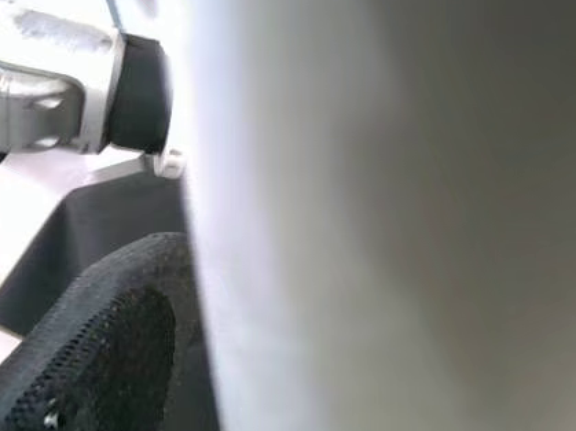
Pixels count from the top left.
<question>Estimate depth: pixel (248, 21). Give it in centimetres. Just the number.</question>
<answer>7.7</answer>
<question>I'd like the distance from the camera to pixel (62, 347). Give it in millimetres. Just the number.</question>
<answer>65</answer>
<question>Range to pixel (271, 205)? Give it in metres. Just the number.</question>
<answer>0.070</answer>
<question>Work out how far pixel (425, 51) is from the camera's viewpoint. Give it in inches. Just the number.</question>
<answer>2.2</answer>
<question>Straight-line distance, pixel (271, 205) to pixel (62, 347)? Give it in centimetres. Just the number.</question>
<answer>2.9</answer>
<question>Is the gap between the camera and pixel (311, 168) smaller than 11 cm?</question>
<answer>Yes</answer>
